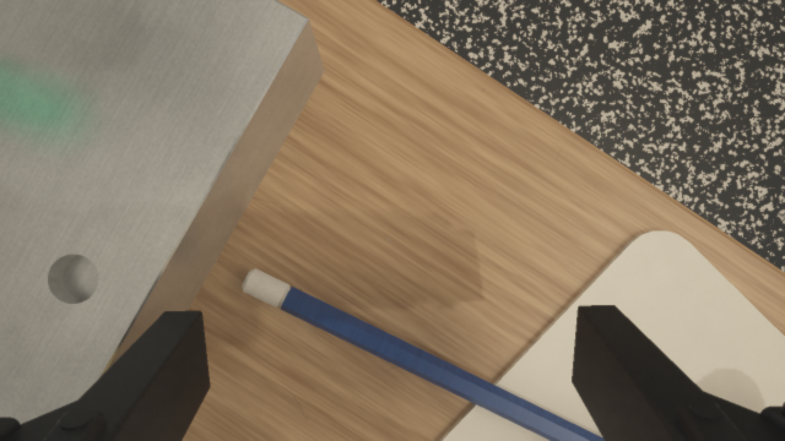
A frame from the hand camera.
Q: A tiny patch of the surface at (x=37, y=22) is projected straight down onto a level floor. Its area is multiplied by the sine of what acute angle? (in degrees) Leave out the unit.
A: 90
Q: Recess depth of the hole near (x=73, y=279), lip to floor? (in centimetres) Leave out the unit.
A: 0.7
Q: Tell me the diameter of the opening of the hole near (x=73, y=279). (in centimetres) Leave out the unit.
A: 1.2
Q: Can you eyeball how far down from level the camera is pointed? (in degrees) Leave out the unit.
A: 88
